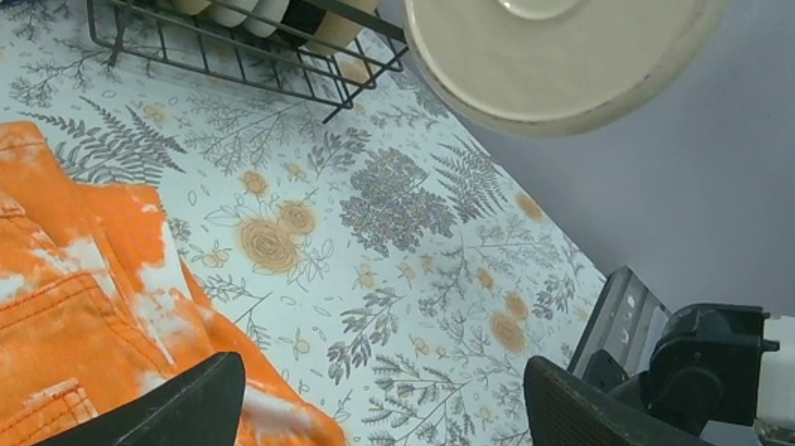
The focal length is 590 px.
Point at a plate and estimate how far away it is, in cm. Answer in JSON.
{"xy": [544, 33], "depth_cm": 34.9}
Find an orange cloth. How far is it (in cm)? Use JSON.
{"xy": [62, 306], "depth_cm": 24.7}
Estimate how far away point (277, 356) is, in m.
0.347
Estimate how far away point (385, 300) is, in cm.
43.1
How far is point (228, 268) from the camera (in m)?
0.362
